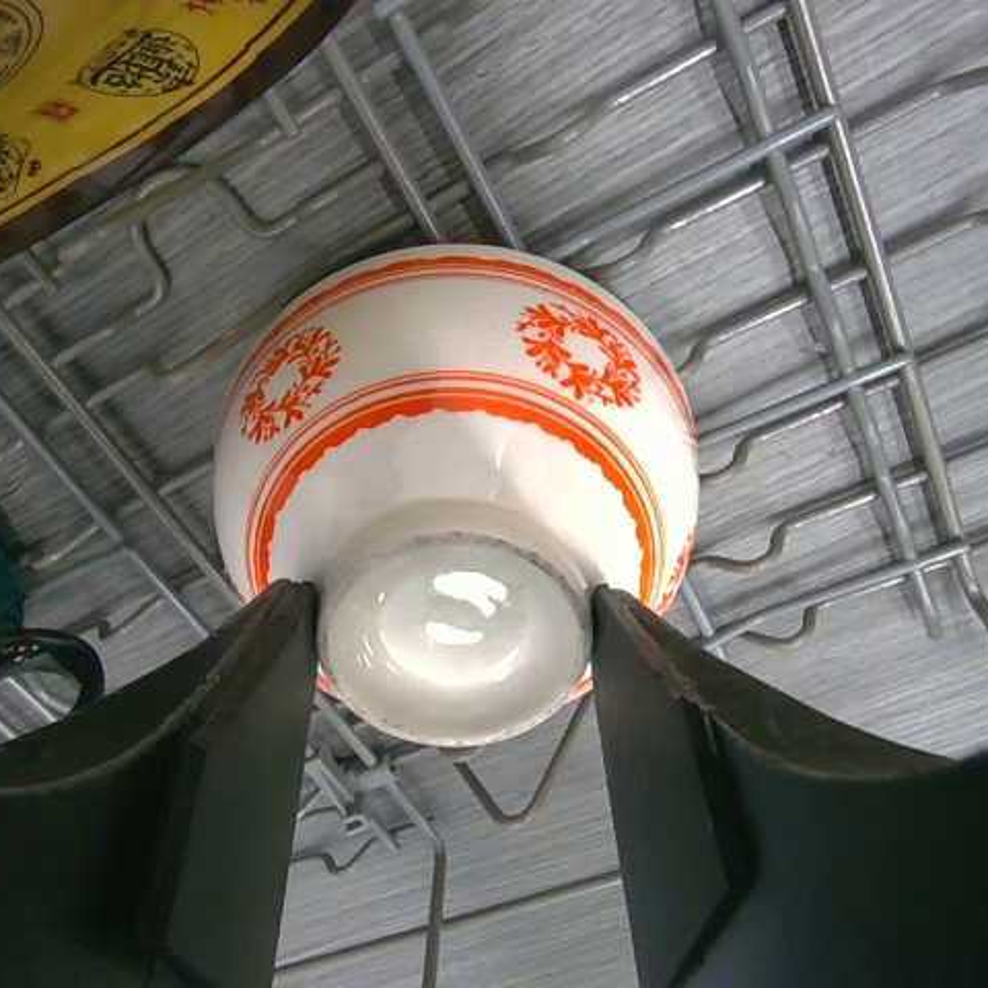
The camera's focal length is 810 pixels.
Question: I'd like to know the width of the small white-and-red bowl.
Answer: 8.6 cm

